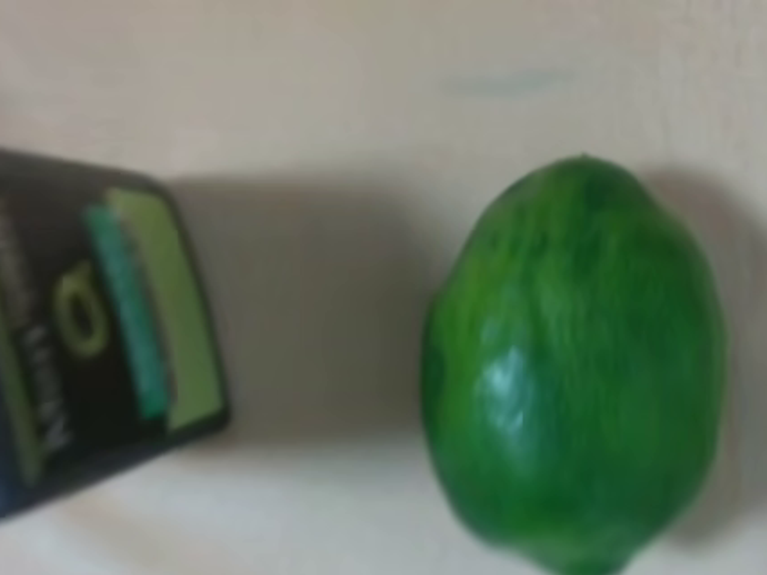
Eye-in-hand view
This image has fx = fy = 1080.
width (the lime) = 6.3cm
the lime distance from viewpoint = 19.6cm
